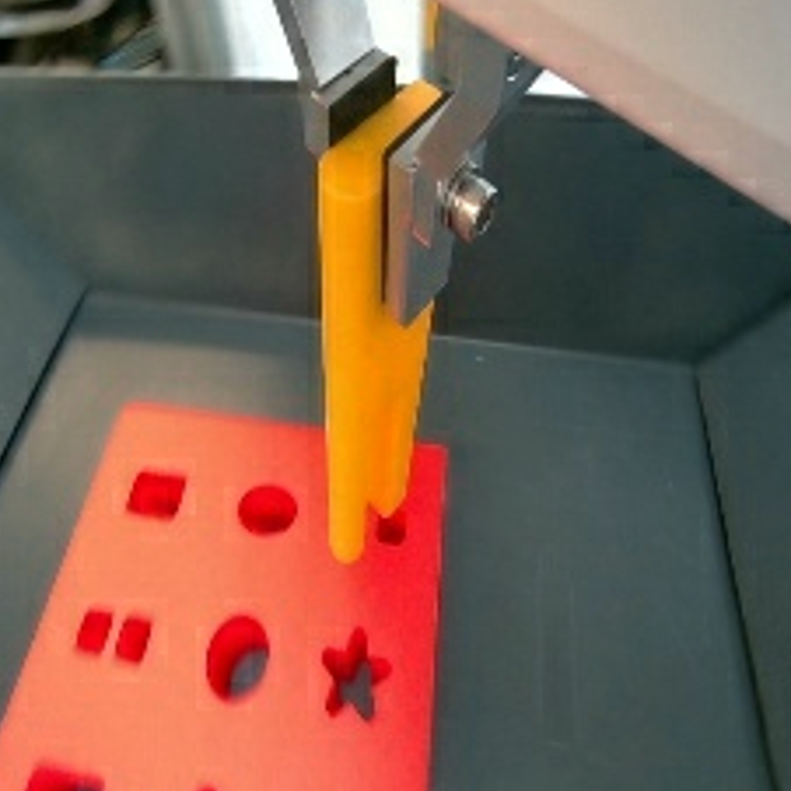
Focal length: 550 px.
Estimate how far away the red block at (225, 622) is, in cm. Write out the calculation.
Real span ≈ 22.6 cm
Edges: (47, 613), (434, 633)
Span in pixels = √((434 − 47)² + (633 − 613)²) = 388 px
Distance = focal length × real span ÷ span in pixels = 550 × 22.6 ÷ 388 = 32.0 cm
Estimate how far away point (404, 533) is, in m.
0.339
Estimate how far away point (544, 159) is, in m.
0.378
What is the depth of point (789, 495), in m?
0.336
